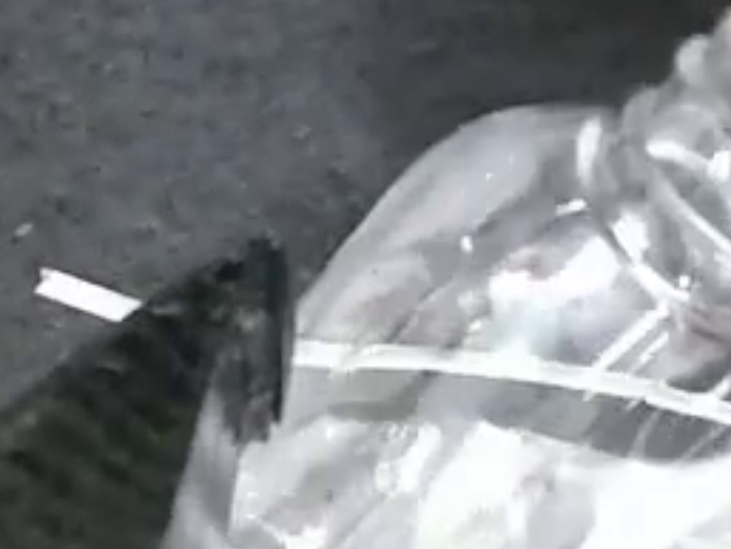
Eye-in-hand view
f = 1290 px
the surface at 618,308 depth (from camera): 4.7 in
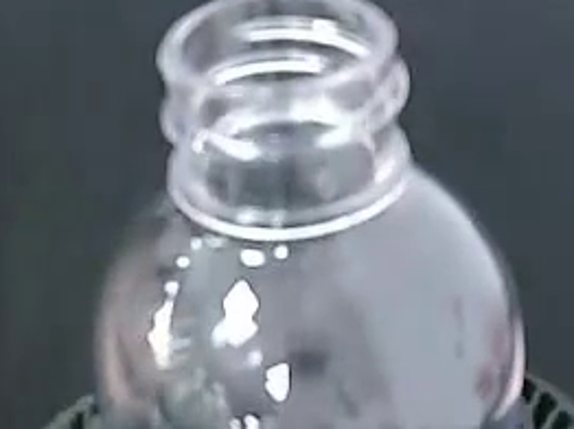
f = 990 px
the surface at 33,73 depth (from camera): 9.0 in
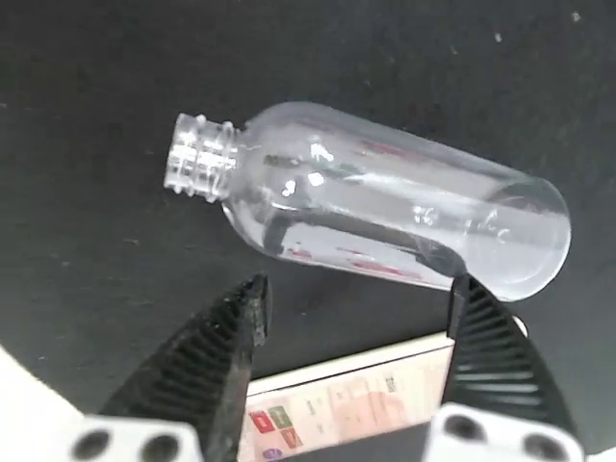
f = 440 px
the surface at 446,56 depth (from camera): 5.1 in
